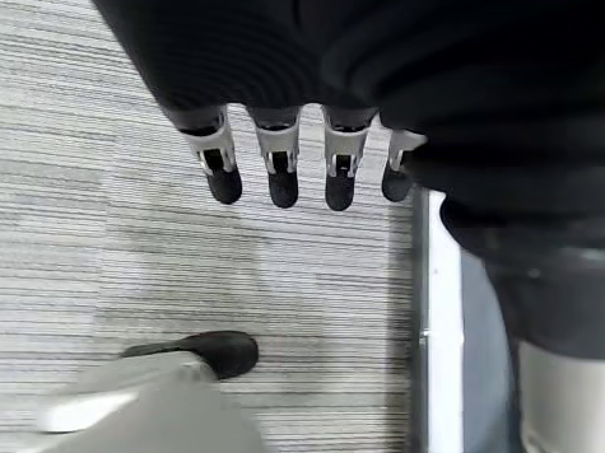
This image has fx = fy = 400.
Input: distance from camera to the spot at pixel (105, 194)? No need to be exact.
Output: 547 millimeters.
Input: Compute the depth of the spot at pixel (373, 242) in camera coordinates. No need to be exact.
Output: 617 millimeters.
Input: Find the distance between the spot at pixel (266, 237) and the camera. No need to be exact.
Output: 582 millimeters.
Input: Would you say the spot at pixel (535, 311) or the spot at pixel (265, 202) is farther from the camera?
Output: The spot at pixel (265, 202).
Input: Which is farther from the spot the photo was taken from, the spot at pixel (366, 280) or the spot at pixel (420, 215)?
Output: The spot at pixel (366, 280).
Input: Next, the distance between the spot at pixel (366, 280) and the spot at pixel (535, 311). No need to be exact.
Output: 543 millimeters.
